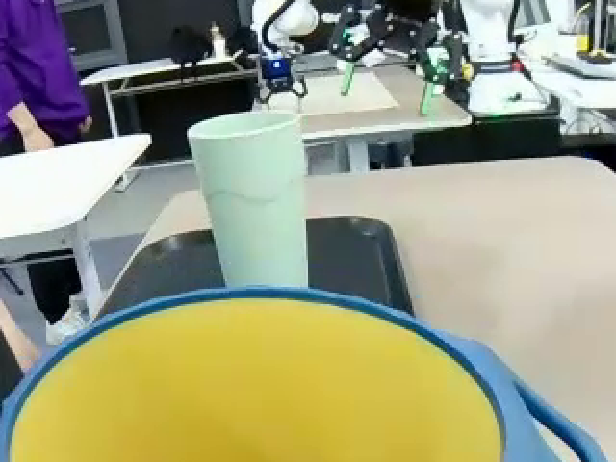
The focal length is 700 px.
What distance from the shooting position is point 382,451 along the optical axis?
120 millimetres

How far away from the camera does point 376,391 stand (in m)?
0.119

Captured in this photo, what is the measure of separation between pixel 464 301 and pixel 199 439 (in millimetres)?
465

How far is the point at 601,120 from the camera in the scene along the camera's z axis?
285.7cm

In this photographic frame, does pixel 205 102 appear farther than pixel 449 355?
Yes

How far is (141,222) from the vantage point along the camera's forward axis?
3.636m

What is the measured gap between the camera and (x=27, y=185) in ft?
3.816

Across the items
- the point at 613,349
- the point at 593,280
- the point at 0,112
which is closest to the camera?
the point at 613,349

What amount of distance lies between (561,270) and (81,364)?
0.563 metres

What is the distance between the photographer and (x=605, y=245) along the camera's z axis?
647mm

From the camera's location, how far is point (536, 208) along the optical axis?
0.765 meters

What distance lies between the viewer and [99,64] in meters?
4.731

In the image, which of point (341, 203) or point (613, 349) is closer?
point (613, 349)

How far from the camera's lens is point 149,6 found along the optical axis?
4573mm

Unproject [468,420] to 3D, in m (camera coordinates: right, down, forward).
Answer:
(0.025, 0.029, 0.103)

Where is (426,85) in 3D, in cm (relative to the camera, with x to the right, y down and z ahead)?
(36.8, -45.4, 211.9)

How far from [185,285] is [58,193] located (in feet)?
1.790

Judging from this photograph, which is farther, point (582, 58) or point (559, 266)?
point (582, 58)

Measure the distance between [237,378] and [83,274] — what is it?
47.32 inches

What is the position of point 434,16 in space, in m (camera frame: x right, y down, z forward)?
(0.147, -0.250, 0.777)

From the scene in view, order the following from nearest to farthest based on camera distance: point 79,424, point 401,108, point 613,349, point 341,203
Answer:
point 79,424
point 613,349
point 341,203
point 401,108

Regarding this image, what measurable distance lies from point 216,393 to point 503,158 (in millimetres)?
1892

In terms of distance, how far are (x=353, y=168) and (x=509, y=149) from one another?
0.447 m
